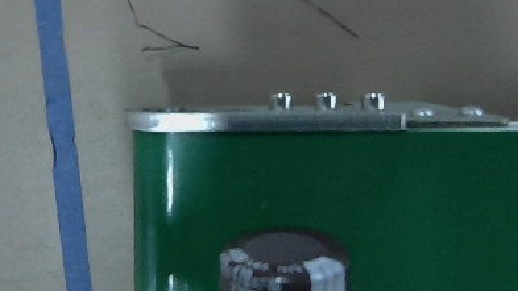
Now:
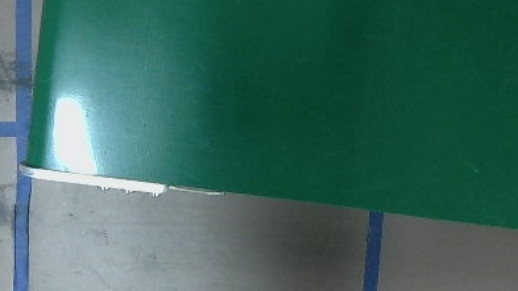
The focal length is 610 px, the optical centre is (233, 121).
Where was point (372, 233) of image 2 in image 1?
out of view
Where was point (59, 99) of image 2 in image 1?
out of view
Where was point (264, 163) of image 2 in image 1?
out of view
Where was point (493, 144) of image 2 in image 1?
out of view
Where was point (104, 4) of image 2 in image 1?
out of view
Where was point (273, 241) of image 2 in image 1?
out of view
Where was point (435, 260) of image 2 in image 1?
out of view
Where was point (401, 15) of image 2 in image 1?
out of view
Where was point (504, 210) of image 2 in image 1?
out of view
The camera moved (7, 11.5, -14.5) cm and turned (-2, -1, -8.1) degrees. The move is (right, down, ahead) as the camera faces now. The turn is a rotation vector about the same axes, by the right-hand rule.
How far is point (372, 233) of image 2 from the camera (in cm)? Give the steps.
In image 1: out of view, so can't triangulate
Estimated depth ≈ 42.3 cm
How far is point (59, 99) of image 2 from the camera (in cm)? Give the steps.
In image 1: out of view, so can't triangulate
Estimated depth ≈ 33.1 cm
